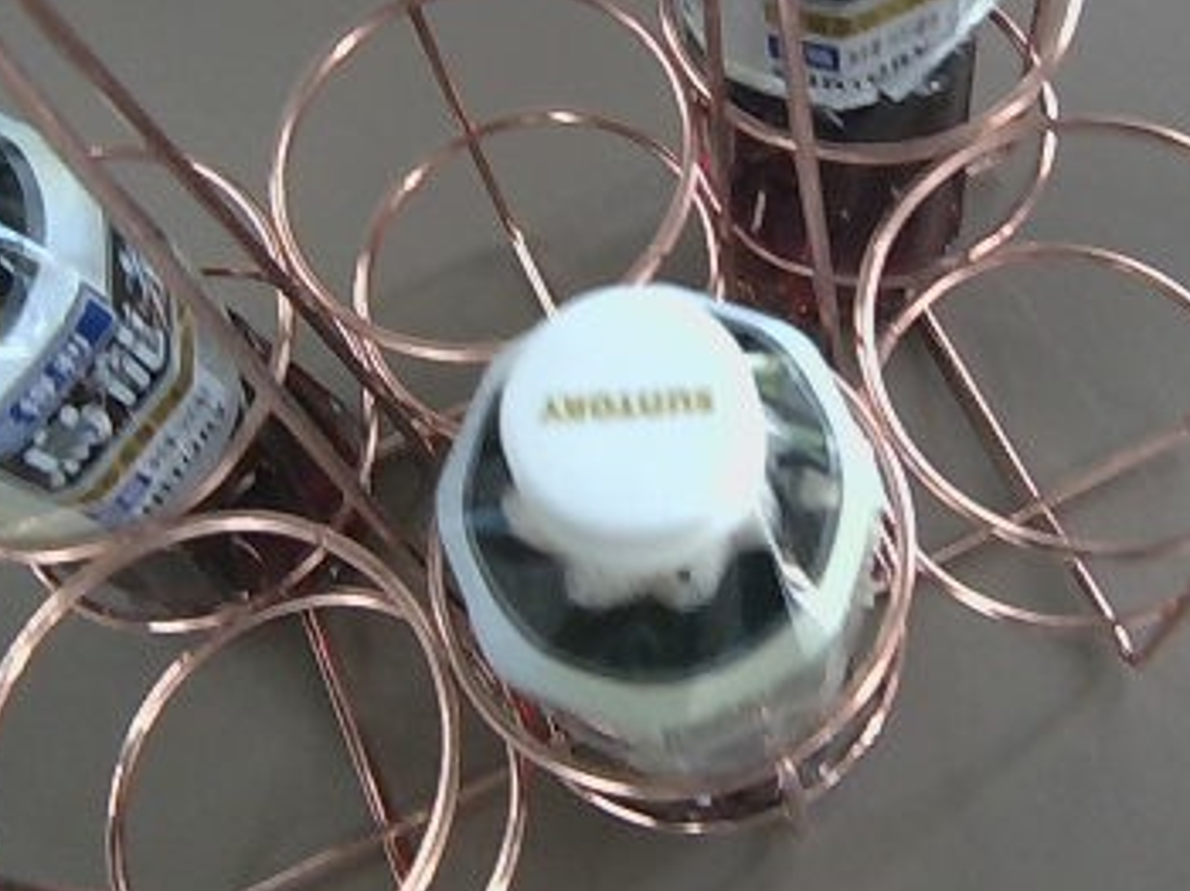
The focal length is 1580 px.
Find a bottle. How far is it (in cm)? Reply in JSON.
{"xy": [661, 494], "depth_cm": 20.7}
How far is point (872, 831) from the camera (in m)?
0.37
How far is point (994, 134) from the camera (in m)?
0.35
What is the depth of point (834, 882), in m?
0.36
